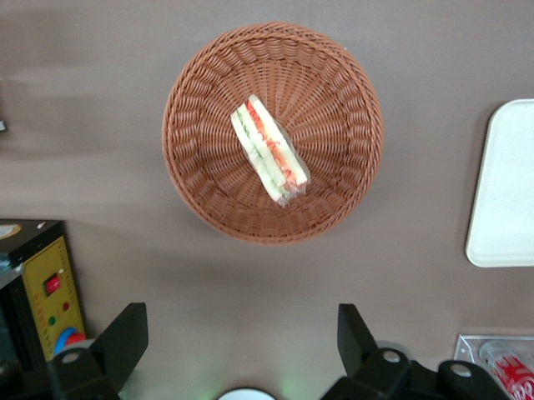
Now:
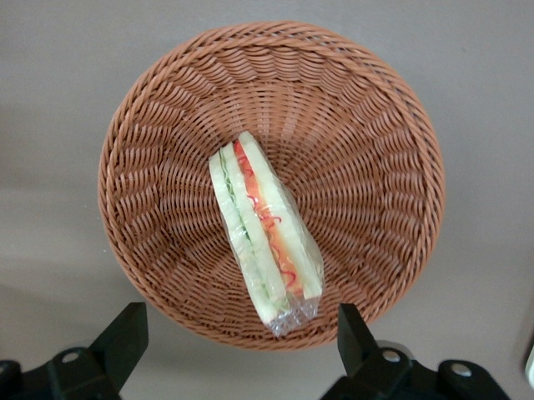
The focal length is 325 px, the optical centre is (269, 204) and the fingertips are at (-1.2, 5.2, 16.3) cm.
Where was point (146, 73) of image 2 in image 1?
[189, 62]
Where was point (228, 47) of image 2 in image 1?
[237, 42]
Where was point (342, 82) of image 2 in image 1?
[310, 56]
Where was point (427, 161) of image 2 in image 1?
[368, 100]
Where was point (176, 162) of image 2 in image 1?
[208, 121]
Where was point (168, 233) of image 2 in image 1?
[205, 172]
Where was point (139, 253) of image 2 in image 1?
[190, 184]
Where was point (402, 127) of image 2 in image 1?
[350, 81]
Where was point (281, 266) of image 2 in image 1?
[282, 168]
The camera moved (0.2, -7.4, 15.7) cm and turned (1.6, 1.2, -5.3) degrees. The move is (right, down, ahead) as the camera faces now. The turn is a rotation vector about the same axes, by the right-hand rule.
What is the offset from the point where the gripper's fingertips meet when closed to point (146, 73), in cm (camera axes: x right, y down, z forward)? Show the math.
Match in image 1: (189, 62)
Lens distortion: small
Corrected for the turn = (189, 62) rotated by (-1.6, -1.2, 5.3) degrees = (196, 65)
Shift in x = 196 - 146 = 50 px
Pixels from centre = 196 - 269 = -73 px
Depth = (focal length * move right - pixels from centre * move ahead) / shift = (325 * 0.2 - (-73) * 15.7) / 50 = (65 - (-1146.1)) / 50 = 1211.1 / 50 = 24.2 cm
Right of the camera = (x - centre x) * depth / focal length = (146 - 269) * 24.2 / 325 = -9.2 cm
Down from the camera = (y - centre y) * depth / focal length = (73 - 204) * 24.2 / 325 = -9.8 cm
From the fingertips = (right, down, depth) - fingertips = (-9.2, -9.8, 24.2) - (-1.2, 5.2, 16.3) = (-8.0, -15.0, 7.9) cm
If I closed now, would that point be between the fingertips? no
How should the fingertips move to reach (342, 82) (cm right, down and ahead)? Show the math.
Match in image 1: (310, 56)
Lens distortion: small
Corrected for the turn = (310, 56) rotated by (-1.6, -1.2, 5.3) degrees = (316, 71)
Shift in x = 316 - 342 = -26 px
Pixels from centre = 316 - 269 = 47 px
Depth = (focal length * move right - pixels from centre * move ahead) / shift = (325 * 0.2 - 47 * 15.7) / (-26) = (65 - 737.9) / (-26) = -672.9 / (-26) = 25.9 cm
Right of the camera = (x - centre x) * depth / focal length = (342 - 269) * 25.9 / 325 = 5.8 cm
Down from the camera = (y - centre y) * depth / focal length = (82 - 204) * 25.9 / 325 = -9.7 cm
From the fingertips = (right, down, depth) - fingertips = (5.8, -9.7, 25.9) - (-1.2, 5.2, 16.3) = (7.0, -14.9, 9.6) cm
If I closed now, would that point be between the fingertips? no
